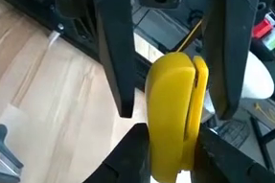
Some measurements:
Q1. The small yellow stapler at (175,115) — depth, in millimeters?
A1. 89 mm

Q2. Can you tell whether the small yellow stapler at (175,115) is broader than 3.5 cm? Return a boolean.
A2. false

